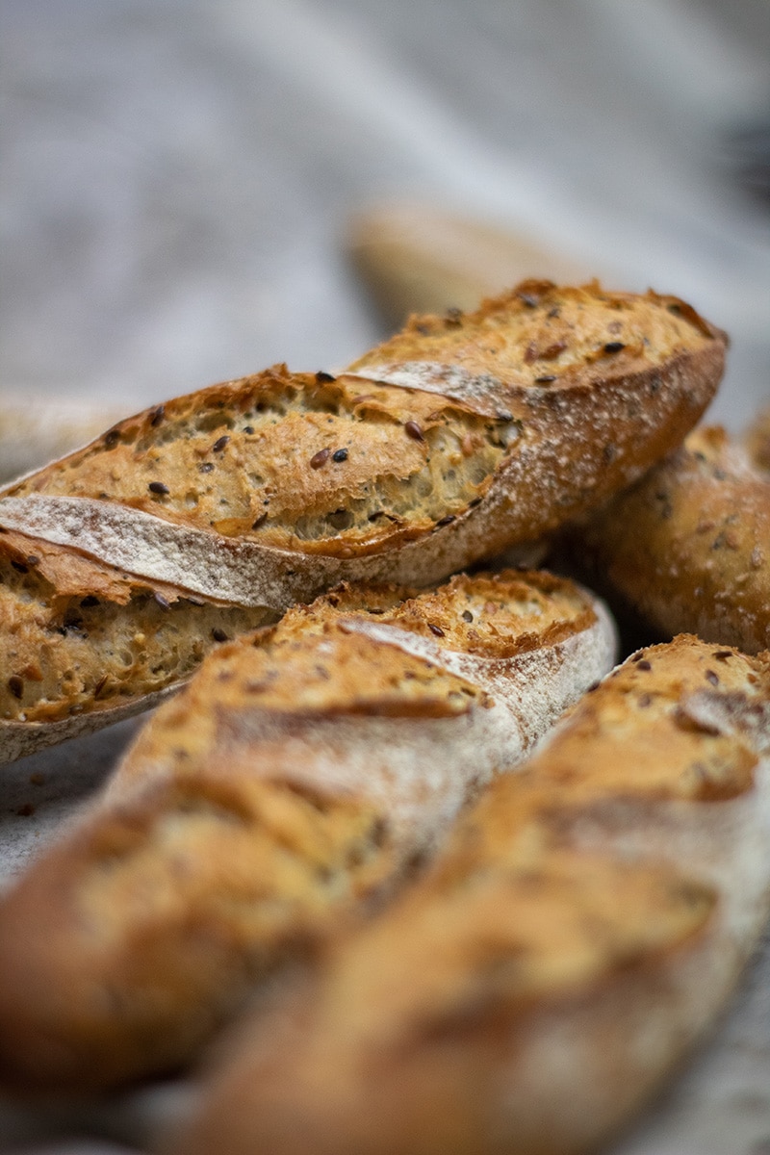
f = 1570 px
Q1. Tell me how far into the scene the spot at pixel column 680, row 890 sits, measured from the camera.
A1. The depth is 33.7 cm.

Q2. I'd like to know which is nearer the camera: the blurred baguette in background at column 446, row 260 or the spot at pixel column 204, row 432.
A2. The spot at pixel column 204, row 432 is closest.

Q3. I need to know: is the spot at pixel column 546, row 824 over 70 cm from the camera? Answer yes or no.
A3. No

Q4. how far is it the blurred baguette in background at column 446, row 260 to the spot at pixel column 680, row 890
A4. About 33.5 cm, straight-line.

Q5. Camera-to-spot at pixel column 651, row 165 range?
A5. 73.7 cm, roughly.

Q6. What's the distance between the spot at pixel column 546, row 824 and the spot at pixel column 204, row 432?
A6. Close to 14.8 cm.

